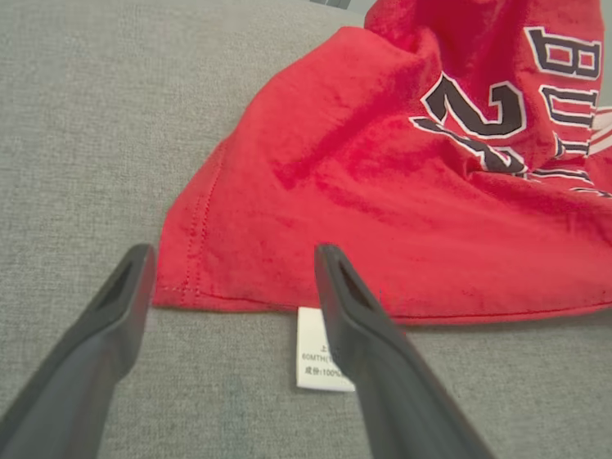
The additional distance from the camera to pixel (187,24), beyond pixel (530,458), is 0.085m.
Measured from the camera, pixel (502,348) is 0.214m away.
From where the picture was taken, pixel (306,202) is about 0.203m away.
In this image, the depth of pixel (312,144) is roughly 0.210m.
